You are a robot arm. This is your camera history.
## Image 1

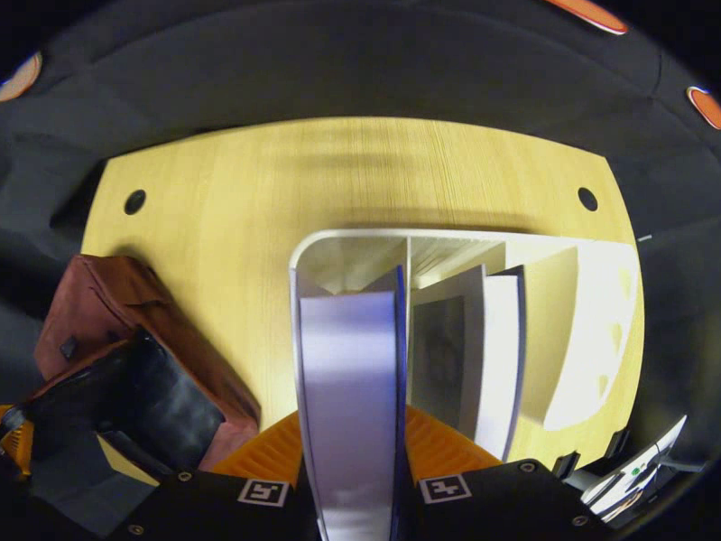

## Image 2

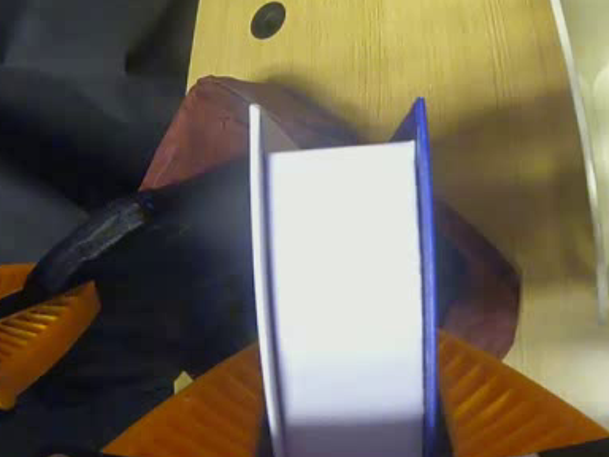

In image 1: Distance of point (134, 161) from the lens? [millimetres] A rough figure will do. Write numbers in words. Four hundred eighteen millimetres.
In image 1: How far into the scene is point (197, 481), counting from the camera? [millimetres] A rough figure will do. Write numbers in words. Fifty-four millimetres.
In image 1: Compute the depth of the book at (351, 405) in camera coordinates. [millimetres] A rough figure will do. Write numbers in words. Ninety millimetres.
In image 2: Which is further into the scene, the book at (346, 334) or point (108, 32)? Point (108, 32).
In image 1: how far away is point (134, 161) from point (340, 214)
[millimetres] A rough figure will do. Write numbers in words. Four hundred fifty-four millimetres.
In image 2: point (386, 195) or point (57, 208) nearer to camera Point (386, 195).
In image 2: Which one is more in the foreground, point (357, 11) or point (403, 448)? Point (403, 448).
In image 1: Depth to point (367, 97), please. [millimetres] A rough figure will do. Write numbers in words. Three hundred forty-seven millimetres.
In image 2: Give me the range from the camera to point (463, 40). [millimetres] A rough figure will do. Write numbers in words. Four hundred forty millimetres.
